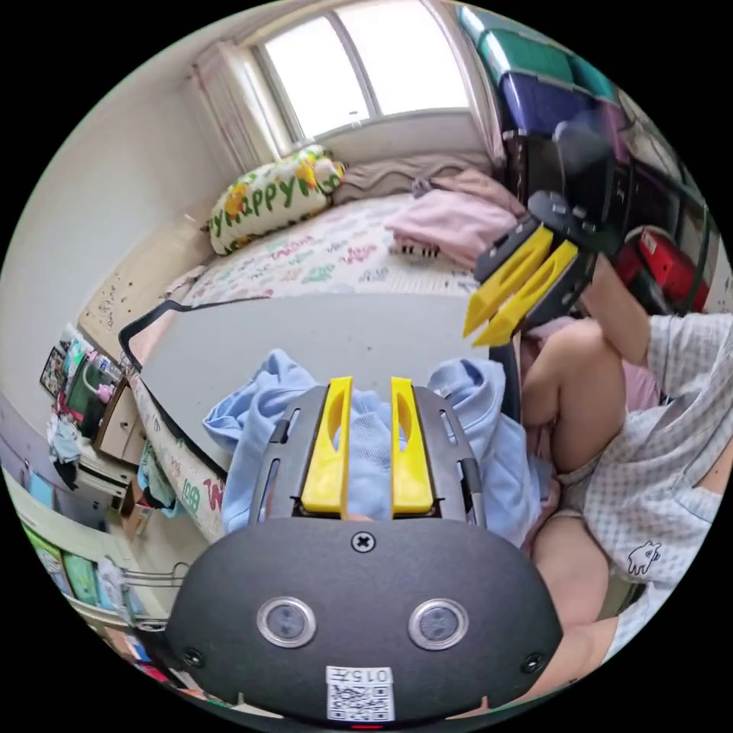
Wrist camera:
Prompt: Which has the lower depth value, the patterned bedspread at pixel [328, 256] or the printed pillow at pixel [267, 200]?
Response: patterned bedspread

Prompt: i need the depth for the grey board at pixel [321, 336]
Measure in cm. Just the number.
Response: 38.7

Prompt: what is the distance from camera to the point at [182, 334] minus the distance to the point at [206, 335]
Measure in cm. Just the number.
Response: 11.6

Prompt: For this photo, is the point at [384, 385] or the point at [254, 258] closer to the camera?
Response: point at [384, 385]

